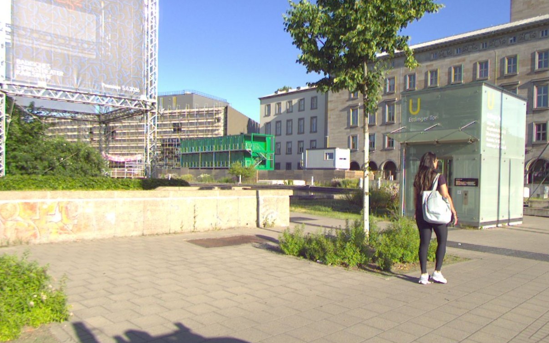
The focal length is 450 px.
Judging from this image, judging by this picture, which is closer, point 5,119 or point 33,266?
point 33,266

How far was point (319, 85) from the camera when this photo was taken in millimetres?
8570

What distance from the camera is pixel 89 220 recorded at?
8.80 m

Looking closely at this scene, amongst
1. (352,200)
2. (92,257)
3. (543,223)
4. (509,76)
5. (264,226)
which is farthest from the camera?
(509,76)

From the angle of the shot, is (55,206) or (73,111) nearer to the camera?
(55,206)

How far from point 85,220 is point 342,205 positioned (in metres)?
11.8

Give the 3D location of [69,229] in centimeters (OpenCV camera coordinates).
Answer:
(-386, 105, 857)

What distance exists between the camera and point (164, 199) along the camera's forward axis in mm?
9806

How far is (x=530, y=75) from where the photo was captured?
53545 mm

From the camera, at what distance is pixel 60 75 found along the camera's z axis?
14662 millimetres

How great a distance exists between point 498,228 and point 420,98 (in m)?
4.62

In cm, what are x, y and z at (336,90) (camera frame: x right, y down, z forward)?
(121, -150, 872)

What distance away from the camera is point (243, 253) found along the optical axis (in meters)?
7.59

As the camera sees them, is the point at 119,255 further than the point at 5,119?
No

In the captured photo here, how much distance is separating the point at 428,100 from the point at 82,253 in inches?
449

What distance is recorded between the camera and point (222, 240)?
29.2 ft

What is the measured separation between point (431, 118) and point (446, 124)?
64 cm

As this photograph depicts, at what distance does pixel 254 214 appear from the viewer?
1140 centimetres

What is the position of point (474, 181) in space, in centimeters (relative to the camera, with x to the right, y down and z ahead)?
(596, 28, 1328)

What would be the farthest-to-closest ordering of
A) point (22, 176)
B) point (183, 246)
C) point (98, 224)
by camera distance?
point (22, 176) → point (98, 224) → point (183, 246)

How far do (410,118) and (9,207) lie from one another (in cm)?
1174

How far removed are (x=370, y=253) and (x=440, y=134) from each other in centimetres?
767

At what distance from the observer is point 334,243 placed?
7.29 m
